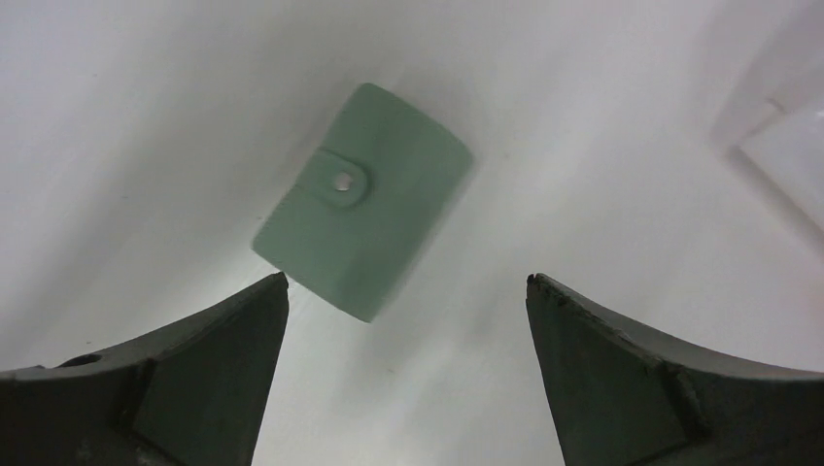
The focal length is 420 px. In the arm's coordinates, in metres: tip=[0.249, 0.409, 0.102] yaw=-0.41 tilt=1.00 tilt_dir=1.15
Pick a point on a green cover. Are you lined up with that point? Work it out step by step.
Green cover: at (344, 230)
Where the gripper would land if lowered vertically: (404, 281)
Error right in the image ≈ -0.029 m
Error up in the image ≈ 0.024 m
Image right, in the arm's axes = (cos(yaw), sin(yaw)) = (cos(-0.41), sin(-0.41)) = (0.917, -0.399)
Image up, in the arm's axes = (-sin(yaw), cos(yaw)) = (0.399, 0.917)
Move = error right × image right + error up × image up = -0.029 × (0.917, -0.399) + 0.024 × (0.399, 0.917) = (-0.017, 0.034) m
New position = tip + move = (0.249, 0.409) + (-0.017, 0.034) = (0.232, 0.443) m
Distance to move = √((-0.017)² + 0.034²) = 0.038 m
Lined up (within 0.02 m)? 0.038 ≥ 0.02, so no
